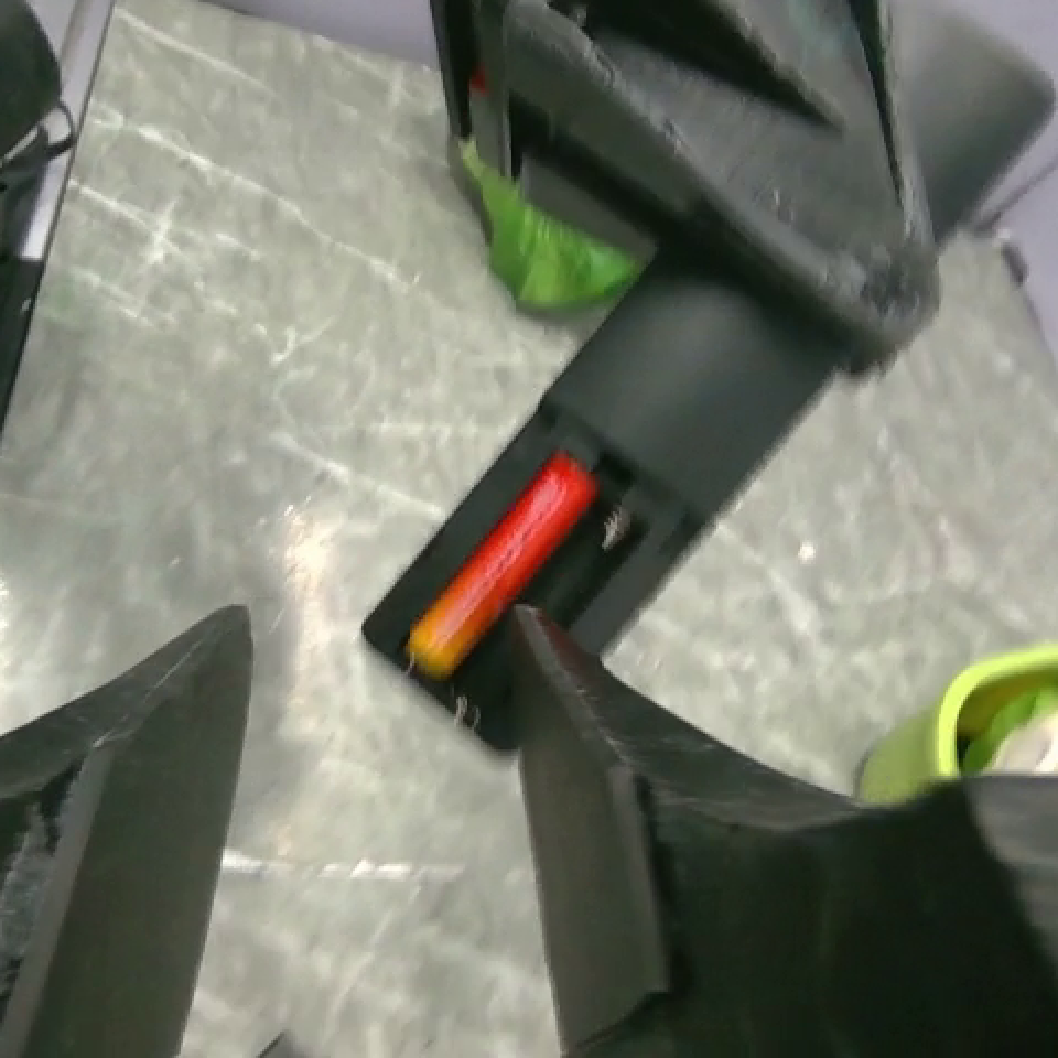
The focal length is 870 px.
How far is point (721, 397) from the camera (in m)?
0.148
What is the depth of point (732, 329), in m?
0.148
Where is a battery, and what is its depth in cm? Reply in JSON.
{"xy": [560, 494], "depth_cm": 15.1}
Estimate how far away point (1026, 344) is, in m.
0.670
